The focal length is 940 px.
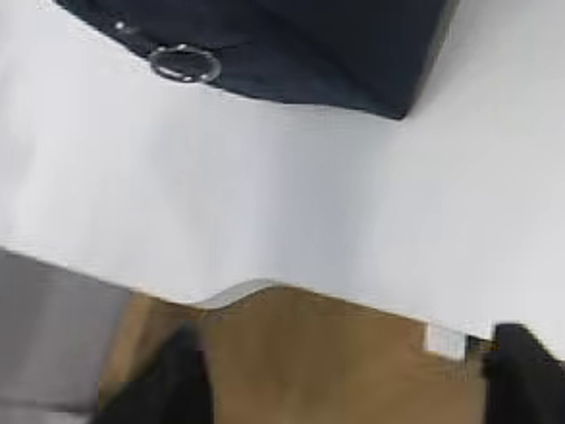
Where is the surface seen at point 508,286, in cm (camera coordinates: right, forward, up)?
(9.3, 38.4, -3.1)

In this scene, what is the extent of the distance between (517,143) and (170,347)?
0.308 metres

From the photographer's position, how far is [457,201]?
410 millimetres

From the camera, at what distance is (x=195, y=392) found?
10.8 centimetres

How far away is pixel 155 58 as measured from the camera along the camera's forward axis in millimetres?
415

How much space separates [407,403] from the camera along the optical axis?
1.292 m

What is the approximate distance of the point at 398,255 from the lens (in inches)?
16.77

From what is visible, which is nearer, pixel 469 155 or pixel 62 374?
pixel 469 155

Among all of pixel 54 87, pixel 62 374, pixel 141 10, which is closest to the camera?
pixel 141 10

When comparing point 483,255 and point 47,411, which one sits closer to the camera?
point 483,255

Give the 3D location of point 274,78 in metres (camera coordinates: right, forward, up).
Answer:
(-0.003, 0.434, 0.062)

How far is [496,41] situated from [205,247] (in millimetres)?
193

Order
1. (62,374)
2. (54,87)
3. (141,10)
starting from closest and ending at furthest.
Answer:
(141,10), (54,87), (62,374)

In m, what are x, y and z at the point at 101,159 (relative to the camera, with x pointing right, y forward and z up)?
(-0.111, 0.594, 0.033)

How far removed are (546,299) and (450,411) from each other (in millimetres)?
916

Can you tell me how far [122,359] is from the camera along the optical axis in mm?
1630

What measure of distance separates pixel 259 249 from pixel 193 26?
5.71 inches

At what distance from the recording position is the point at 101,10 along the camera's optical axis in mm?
380

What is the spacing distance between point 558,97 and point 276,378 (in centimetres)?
111.5

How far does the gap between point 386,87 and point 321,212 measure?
0.248 ft

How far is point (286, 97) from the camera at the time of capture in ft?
1.536

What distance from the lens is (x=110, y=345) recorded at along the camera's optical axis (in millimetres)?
1610
